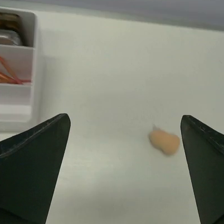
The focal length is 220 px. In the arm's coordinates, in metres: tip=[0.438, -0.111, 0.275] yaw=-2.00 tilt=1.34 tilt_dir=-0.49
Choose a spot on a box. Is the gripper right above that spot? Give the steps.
Box: pixel (35, 68)
Going straight down, the gripper lands at: (94, 165)
Offset right in the image ≈ -0.105 m
Offset up in the image ≈ 0.120 m
Image right, in the arm's axes = (cos(yaw), sin(yaw)) = (cos(-2.00), sin(-2.00)) = (-0.416, -0.909)
Image up, in the arm's axes = (-sin(yaw), cos(yaw)) = (0.909, -0.416)
Move = offset right × image right + offset up × image up = -0.105 × (-0.416, -0.909) + 0.120 × (0.909, -0.416) = (0.153, 0.046) m
New position = tip + move = (0.438, -0.111) + (0.153, 0.046) = (0.591, -0.065) m
Length of the move = √(0.153² + 0.046²) = 0.160 m
Lined up (within 0.02 m)? 0.160 ≥ 0.02, so no
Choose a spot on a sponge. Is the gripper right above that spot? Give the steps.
Sponge: pixel (164, 141)
Going straight down, the gripper lands at: (94, 165)
Offset right in the image ≈ 0.116 m
Offset up in the image ≈ 0.042 m
Image right, in the arm's axes = (cos(yaw), sin(yaw)) = (cos(-2.00), sin(-2.00)) = (-0.416, -0.909)
Image up, in the arm's axes = (-sin(yaw), cos(yaw)) = (0.909, -0.416)
Move = offset right × image right + offset up × image up = 0.116 × (-0.416, -0.909) + 0.042 × (0.909, -0.416) = (-0.010, -0.123) m
New position = tip + move = (0.438, -0.111) + (-0.010, -0.123) = (0.428, -0.234) m
Length of the move = √((-0.010)² + (-0.123)²) = 0.123 m
Lined up (within 0.02 m)? 0.123 ≥ 0.02, so no
